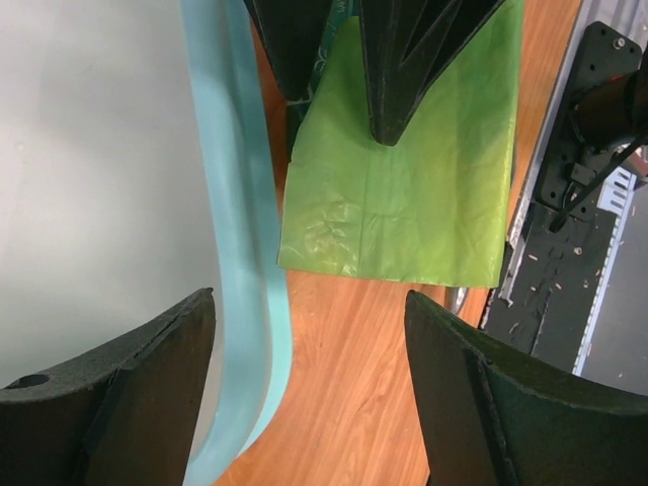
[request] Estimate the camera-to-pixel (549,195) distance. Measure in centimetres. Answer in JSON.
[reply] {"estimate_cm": 43.8}
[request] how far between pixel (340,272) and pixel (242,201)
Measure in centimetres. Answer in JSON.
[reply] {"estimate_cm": 5.7}
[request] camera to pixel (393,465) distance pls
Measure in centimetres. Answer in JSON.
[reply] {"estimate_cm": 40.1}
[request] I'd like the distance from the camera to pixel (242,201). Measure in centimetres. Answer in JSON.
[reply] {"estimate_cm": 20.5}
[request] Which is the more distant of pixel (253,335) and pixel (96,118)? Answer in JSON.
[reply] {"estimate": "pixel (96,118)"}
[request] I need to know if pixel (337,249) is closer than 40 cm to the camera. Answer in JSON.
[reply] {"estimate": true}
